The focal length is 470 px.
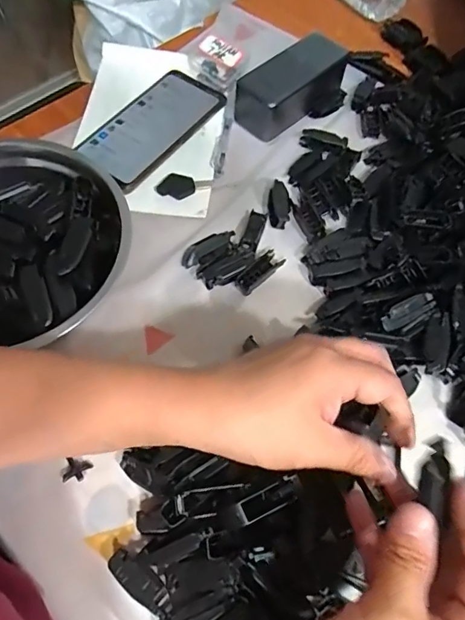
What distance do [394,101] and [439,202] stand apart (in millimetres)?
140

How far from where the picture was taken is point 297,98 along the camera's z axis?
478mm

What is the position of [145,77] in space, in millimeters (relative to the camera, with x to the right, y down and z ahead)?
(-96, -256, 515)

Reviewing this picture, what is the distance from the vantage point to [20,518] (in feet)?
1.062

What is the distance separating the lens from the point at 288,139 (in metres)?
0.501

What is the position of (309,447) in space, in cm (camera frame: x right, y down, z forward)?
(3.9, 7.0, 24.0)

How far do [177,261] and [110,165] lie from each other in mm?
122

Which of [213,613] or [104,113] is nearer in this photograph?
[213,613]

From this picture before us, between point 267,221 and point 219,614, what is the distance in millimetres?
318

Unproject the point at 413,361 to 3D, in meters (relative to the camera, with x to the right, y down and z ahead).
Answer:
(0.148, 0.042, 0.381)

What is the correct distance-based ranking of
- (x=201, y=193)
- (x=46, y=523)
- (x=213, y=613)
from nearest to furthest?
1. (x=213, y=613)
2. (x=46, y=523)
3. (x=201, y=193)

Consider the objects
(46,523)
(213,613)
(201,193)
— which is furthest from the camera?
(201,193)

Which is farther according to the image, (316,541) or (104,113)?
(104,113)

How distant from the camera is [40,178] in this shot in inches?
16.17

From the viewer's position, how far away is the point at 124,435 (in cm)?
24.6

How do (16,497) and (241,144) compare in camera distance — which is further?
(241,144)

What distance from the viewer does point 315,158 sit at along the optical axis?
477 mm

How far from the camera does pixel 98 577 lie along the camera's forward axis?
313mm

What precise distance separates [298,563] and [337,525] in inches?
1.41

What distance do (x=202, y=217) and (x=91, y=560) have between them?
296mm

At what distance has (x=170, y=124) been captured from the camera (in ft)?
1.578

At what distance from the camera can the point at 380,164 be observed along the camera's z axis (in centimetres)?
47.7

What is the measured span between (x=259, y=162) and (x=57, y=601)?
41.1 cm
